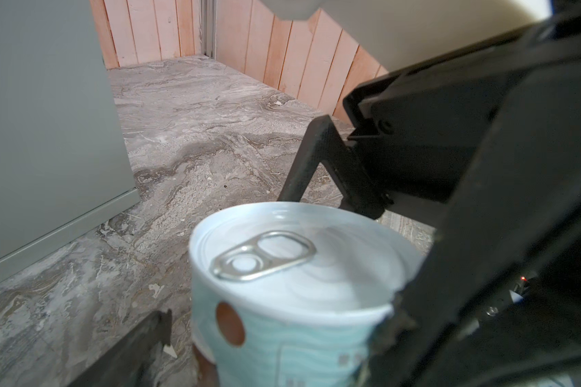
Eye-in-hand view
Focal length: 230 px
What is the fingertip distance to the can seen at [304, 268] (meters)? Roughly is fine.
0.04
